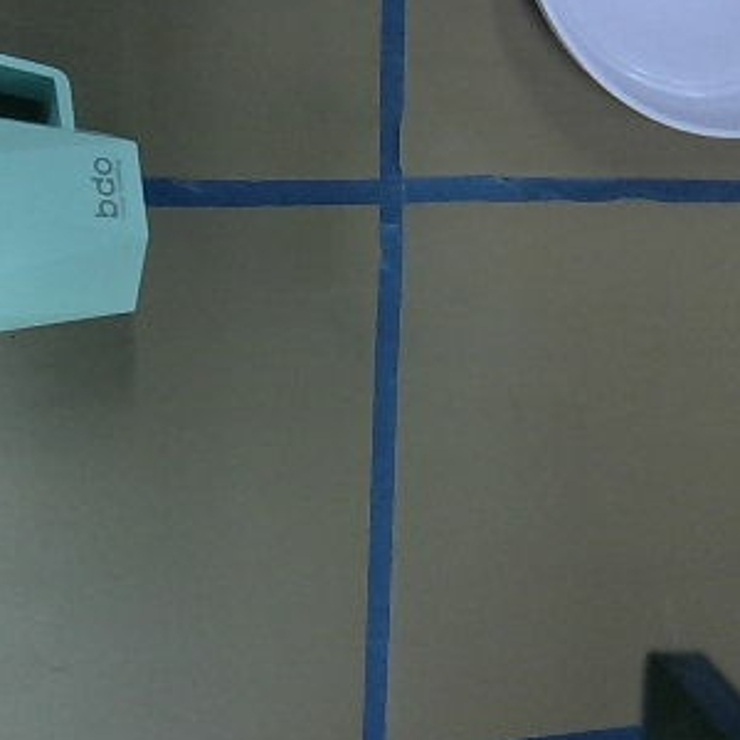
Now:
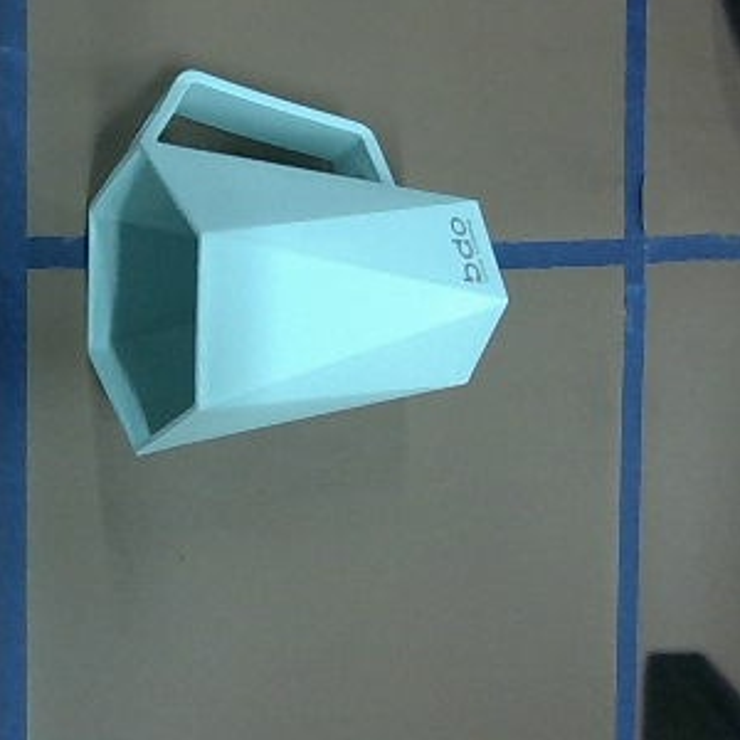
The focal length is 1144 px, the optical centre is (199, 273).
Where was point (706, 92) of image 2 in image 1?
[478, 34]
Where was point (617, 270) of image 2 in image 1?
[371, 209]
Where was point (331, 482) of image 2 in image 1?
[55, 397]
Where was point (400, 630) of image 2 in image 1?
[128, 535]
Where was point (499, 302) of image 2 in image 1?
[141, 235]
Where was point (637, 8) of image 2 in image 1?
out of view
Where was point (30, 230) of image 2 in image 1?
out of view
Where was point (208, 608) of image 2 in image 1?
out of view
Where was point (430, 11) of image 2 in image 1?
out of view
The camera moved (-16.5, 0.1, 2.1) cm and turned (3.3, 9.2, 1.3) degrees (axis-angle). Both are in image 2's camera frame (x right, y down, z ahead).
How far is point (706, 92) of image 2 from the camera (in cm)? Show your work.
Same point in image 1: (478, 34)
Lens distortion: small
With the camera's turn undone = (478, 34) rotated by (-3.3, -9.2, -1.3) degrees = (283, 103)
Disparity in x = 283 - 706 = -423 px
Pixels from centre = 283 - 199 = 84 px
Depth = (focal length * move right - pixels from centre * move ahead) / disparity = (1144 * (-16.5) - 84 * 2.1) / (-423) = (-18876 - 176.4) / (-423) = -19052.4 / (-423) = 45.0 cm
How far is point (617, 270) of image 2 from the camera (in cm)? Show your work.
Same point in image 1: (371, 209)
Lens distortion: small
With the camera's turn undone = (371, 209) rotated by (-3.3, -9.2, -1.3) degrees = (185, 274)
Disparity in x = 185 - 617 = -432 px
Pixels from centre = 185 - 199 = -14 px
Depth = (focal length * move right - pixels from centre * move ahead) / disparity = (1144 * (-16.5) - (-14) * 2.1) / (-432) = (-18876 - (-29.4)) / (-432) = -18846.6 / (-432) = 43.6 cm
